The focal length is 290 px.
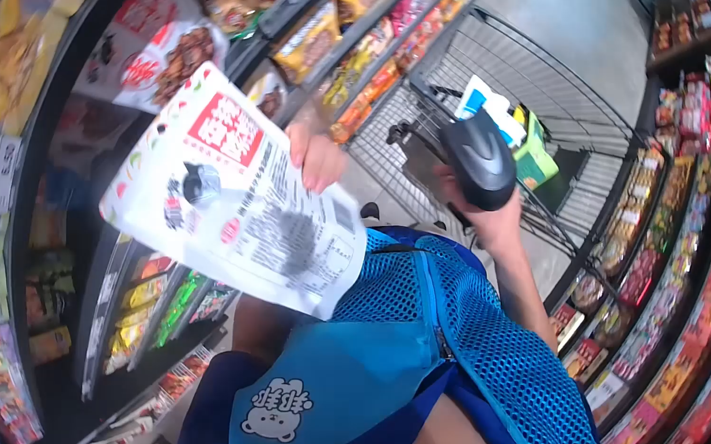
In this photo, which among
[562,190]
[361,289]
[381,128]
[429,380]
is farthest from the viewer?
[381,128]

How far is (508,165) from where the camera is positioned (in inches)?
10.09

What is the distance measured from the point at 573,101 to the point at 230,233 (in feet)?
3.230

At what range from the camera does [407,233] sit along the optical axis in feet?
1.576

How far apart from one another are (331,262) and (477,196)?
16.1 centimetres

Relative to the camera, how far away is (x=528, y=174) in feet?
2.656

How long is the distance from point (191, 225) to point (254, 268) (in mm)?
68

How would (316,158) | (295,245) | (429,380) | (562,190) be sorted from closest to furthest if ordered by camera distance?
1. (429,380)
2. (295,245)
3. (316,158)
4. (562,190)

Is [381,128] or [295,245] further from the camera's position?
[381,128]

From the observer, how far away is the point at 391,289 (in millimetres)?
320

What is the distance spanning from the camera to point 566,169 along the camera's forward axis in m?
0.777

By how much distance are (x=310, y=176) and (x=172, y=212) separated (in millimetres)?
148

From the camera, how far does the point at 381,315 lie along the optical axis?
0.287 m

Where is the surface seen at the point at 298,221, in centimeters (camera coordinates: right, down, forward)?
(-5.1, 0.0, 25.6)

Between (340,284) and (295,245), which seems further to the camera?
(340,284)

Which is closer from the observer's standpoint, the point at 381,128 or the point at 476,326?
the point at 476,326

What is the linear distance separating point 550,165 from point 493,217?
71.2 centimetres

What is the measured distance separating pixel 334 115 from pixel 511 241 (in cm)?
74.5

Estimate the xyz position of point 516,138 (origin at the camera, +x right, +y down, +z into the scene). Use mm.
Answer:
(544, -268, 837)

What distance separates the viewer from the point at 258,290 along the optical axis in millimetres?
248

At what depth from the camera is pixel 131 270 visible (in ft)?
1.492

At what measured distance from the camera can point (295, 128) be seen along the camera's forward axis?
28.9cm

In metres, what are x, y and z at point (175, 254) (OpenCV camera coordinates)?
(-0.134, 0.027, 0.186)
